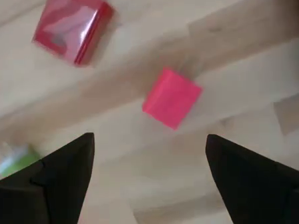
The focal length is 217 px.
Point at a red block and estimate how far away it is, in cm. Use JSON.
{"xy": [171, 99], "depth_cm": 16.6}
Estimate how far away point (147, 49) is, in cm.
19.0
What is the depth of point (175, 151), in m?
0.206
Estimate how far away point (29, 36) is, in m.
0.202
